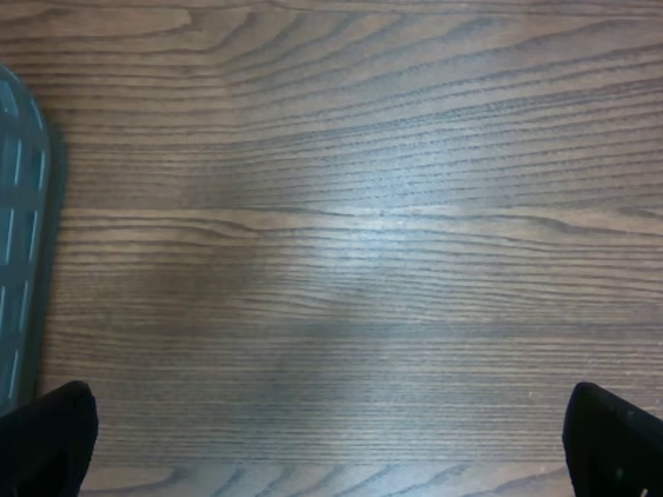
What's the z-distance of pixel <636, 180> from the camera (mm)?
The camera is 290 mm from pixel <636, 180>.
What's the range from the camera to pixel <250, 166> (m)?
I'd say 0.278 m.
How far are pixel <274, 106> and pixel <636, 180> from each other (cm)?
Around 23.6 cm.
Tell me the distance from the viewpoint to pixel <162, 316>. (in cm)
Roughly 27.7 cm.
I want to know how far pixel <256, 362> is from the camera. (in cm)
28.1 cm, roughly.
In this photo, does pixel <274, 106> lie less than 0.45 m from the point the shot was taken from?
Yep
